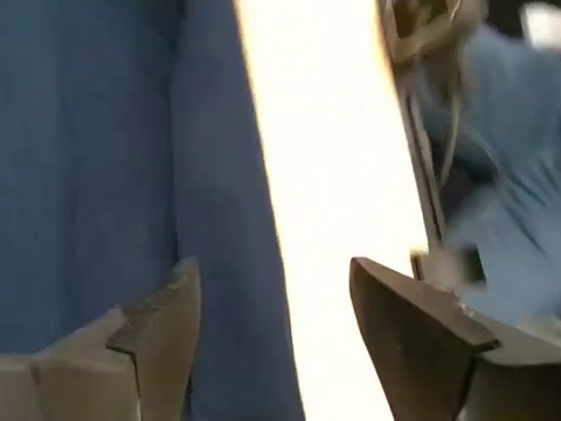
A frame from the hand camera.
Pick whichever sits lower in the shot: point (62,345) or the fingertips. point (62,345)
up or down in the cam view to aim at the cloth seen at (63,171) up
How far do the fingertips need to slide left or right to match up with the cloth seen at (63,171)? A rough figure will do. 0.08 m to the left
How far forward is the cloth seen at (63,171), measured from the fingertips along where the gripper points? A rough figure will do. 0.05 m
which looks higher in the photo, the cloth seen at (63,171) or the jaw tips the cloth seen at (63,171)
